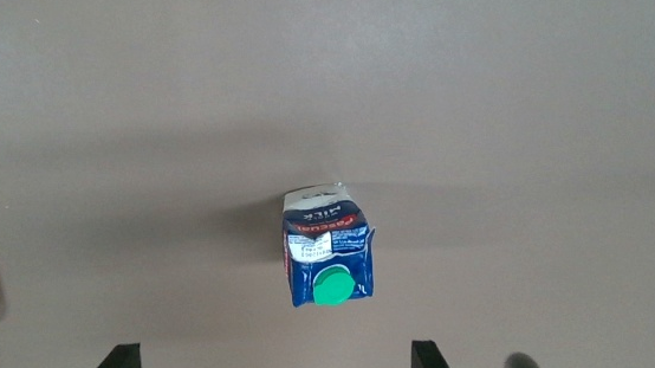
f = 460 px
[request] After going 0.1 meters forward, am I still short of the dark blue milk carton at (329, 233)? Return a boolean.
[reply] True
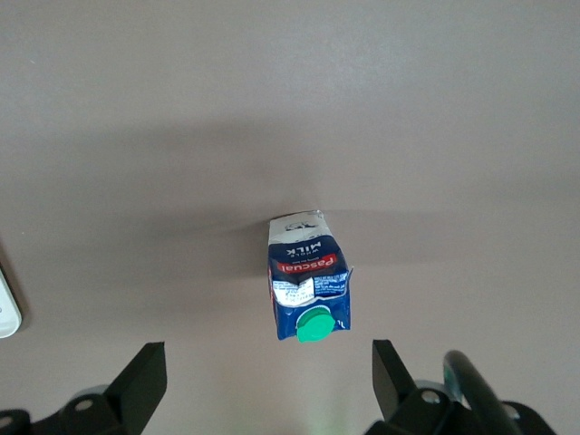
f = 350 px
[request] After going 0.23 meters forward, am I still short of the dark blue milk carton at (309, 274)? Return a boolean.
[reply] False
